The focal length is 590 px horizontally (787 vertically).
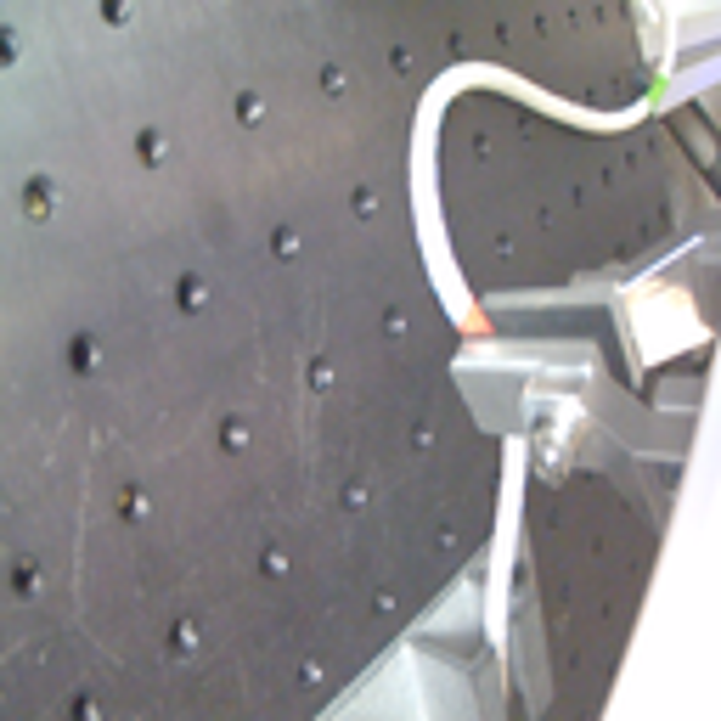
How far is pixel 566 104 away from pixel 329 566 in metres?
0.147

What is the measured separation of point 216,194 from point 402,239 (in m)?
0.053

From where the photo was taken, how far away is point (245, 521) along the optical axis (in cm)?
12.8

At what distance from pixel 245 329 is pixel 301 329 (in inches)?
0.57

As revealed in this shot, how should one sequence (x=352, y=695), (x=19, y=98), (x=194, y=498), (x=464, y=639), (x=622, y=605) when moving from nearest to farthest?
(x=19, y=98), (x=194, y=498), (x=352, y=695), (x=464, y=639), (x=622, y=605)

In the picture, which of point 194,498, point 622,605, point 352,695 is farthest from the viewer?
point 622,605

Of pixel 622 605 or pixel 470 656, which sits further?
pixel 622 605

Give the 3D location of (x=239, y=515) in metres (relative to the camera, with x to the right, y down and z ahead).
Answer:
(-0.026, 0.026, 0.127)

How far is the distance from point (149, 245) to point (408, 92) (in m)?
0.080

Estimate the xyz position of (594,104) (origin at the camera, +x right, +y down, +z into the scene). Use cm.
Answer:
(9.7, -7.8, 22.0)

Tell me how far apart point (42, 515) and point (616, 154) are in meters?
0.229

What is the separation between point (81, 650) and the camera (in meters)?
0.105

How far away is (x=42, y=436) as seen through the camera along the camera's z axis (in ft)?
0.335

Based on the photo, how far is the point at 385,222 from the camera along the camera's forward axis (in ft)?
0.498

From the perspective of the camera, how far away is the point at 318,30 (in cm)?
14.0

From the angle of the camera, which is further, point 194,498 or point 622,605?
point 622,605

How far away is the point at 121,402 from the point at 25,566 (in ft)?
0.103

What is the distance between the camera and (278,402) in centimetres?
13.3

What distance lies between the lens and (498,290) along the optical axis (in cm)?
17.9

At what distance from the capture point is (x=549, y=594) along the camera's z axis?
0.647 feet

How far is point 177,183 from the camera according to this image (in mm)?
119

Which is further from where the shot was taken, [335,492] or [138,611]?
[335,492]

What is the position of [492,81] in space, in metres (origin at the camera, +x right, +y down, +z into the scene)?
(0.042, -0.064, 0.172)
